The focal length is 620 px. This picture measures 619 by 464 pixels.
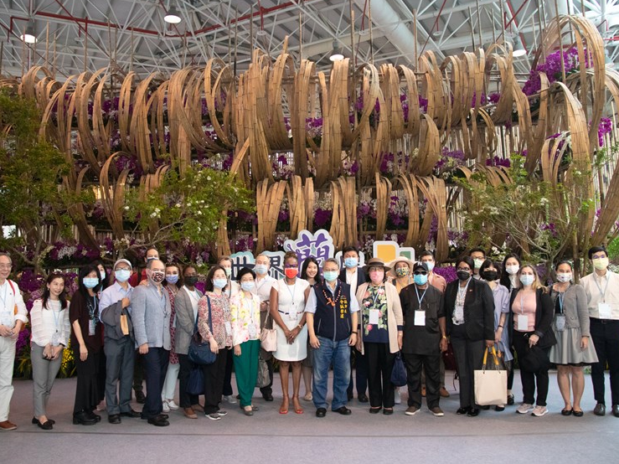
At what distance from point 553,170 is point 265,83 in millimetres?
3012

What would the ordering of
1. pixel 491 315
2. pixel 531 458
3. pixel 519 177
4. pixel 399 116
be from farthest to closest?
pixel 399 116, pixel 519 177, pixel 491 315, pixel 531 458

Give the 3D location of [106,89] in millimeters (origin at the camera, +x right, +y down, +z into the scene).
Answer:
(-2539, -1789, 7789)

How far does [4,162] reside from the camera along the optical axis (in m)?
5.08

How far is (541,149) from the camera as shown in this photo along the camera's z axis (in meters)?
6.25

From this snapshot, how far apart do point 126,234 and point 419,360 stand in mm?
4024

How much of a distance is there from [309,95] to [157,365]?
12.2 feet

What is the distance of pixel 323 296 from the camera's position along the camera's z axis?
14.0ft

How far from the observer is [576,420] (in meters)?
3.90

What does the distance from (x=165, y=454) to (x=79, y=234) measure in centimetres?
423

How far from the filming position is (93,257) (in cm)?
655

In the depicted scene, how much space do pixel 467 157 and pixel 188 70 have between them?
10.9 ft

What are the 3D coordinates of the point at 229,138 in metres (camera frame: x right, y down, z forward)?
(-0.90, -1.05, 7.02)

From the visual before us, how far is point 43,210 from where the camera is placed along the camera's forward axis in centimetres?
569

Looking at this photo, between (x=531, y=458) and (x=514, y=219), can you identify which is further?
(x=514, y=219)

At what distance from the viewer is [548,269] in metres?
5.47

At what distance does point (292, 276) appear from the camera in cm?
436

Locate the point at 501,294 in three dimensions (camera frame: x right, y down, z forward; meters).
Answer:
(1.31, 0.43, 4.27)

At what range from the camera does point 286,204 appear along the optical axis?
6.70 m

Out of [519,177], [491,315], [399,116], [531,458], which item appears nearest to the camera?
[531,458]

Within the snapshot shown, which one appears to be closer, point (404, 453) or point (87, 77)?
point (404, 453)

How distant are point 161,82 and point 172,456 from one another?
5334mm

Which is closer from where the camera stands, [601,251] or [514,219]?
[601,251]
